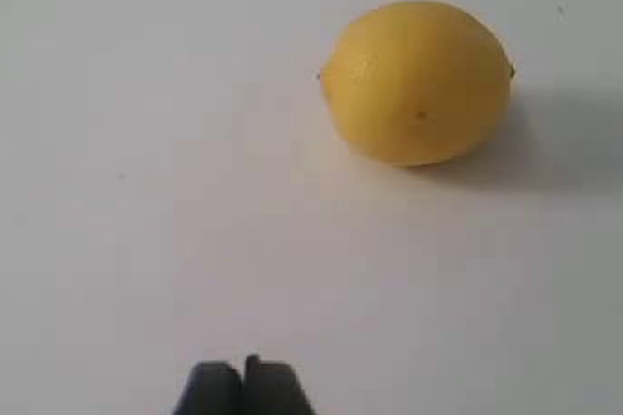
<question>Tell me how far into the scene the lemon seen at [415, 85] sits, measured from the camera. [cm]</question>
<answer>Around 28.1 cm.</answer>
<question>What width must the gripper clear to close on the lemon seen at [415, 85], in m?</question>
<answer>Around 0.060 m.</answer>
